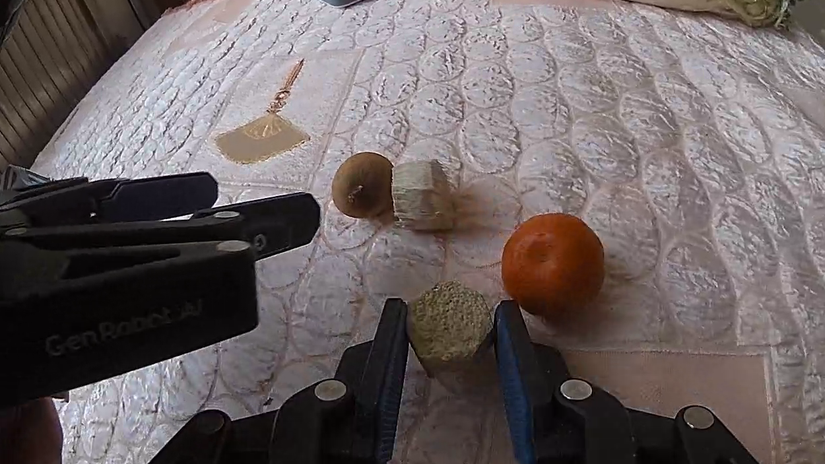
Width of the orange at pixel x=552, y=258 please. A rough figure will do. Roughly 3 centimetres.
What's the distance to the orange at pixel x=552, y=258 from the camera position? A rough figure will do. Roughly 12 centimetres.
